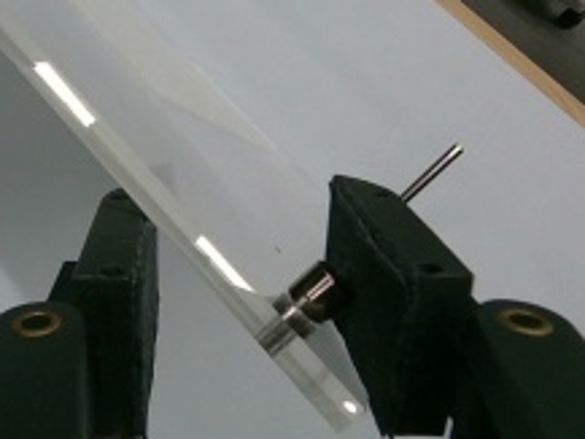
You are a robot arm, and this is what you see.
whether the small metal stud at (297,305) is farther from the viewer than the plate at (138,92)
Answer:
Nope.
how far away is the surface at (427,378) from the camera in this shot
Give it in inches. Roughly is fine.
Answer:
Roughly 3 in from the viewpoint.
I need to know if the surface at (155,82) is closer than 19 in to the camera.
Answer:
Yep.
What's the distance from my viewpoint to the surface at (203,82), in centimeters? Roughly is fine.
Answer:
It's about 33 cm away.
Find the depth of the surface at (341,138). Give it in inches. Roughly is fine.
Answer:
The camera is 14 in from the surface at (341,138).
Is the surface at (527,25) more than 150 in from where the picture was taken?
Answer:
Nope.
